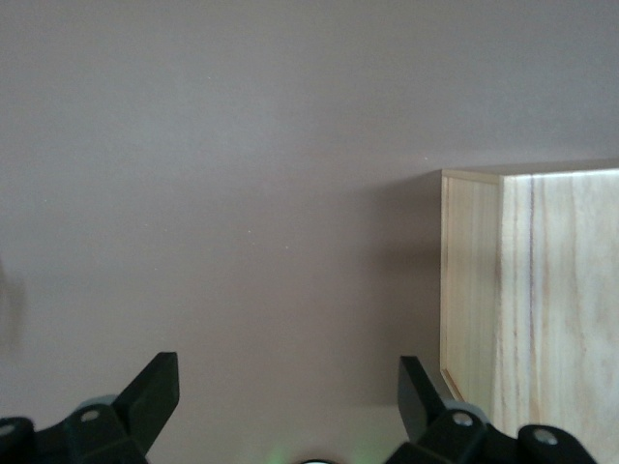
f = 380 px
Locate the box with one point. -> (542, 301)
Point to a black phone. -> Not in the image
